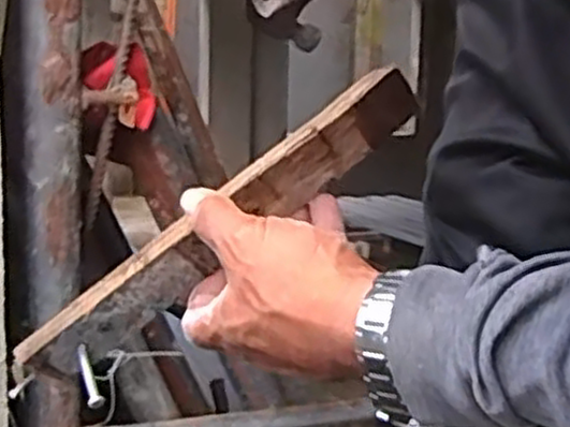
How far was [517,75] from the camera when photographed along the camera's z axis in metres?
0.434

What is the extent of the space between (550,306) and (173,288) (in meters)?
0.242

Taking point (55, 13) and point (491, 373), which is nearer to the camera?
point (491, 373)

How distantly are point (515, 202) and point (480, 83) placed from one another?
0.079 meters

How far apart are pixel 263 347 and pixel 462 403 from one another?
0.106m

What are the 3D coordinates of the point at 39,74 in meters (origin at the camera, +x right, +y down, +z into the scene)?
(-0.176, -0.100, 0.581)

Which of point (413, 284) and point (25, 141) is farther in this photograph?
point (25, 141)

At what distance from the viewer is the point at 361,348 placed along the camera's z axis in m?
0.318

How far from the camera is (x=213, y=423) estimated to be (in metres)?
0.704

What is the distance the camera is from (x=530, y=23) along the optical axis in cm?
43.0

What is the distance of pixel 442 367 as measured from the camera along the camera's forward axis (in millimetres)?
298

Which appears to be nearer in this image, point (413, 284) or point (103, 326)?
point (413, 284)

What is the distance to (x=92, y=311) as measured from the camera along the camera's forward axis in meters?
0.442

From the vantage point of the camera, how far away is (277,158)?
0.428 meters

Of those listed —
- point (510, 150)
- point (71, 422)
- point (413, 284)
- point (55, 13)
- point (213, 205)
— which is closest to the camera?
point (413, 284)

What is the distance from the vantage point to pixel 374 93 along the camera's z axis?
42.2 cm

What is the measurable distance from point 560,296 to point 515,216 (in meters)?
0.176

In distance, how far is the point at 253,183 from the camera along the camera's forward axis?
43.2cm

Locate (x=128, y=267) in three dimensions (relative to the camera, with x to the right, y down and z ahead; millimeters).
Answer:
(-85, 30, 442)

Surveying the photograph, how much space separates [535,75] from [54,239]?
36.4 centimetres

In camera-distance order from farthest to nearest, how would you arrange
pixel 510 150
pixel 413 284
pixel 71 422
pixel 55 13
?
pixel 71 422, pixel 55 13, pixel 510 150, pixel 413 284

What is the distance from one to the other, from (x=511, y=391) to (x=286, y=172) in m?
0.192

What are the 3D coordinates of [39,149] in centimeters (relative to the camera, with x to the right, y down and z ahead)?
(-17.9, -4.7, 59.1)
